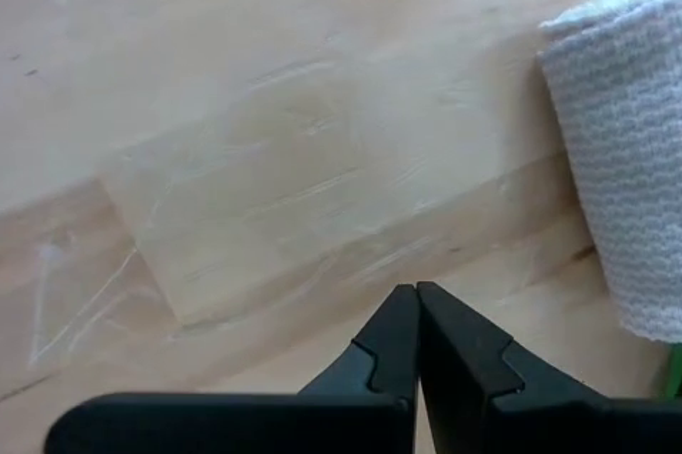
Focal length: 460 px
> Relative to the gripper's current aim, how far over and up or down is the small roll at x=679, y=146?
right: 60 millimeters, up: 36 millimeters
